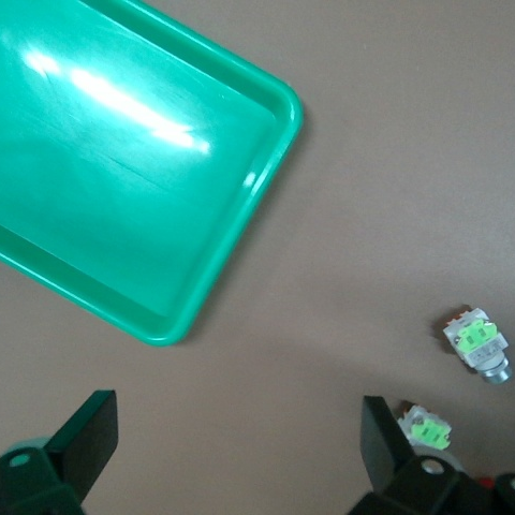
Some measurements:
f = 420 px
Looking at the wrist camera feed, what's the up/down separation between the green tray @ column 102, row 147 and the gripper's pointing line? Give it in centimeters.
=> Up 14.6 cm
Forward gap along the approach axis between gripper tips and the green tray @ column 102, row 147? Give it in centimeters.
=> About 22.1 cm
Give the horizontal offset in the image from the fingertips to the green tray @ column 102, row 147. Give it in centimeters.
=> Left 13.7 cm
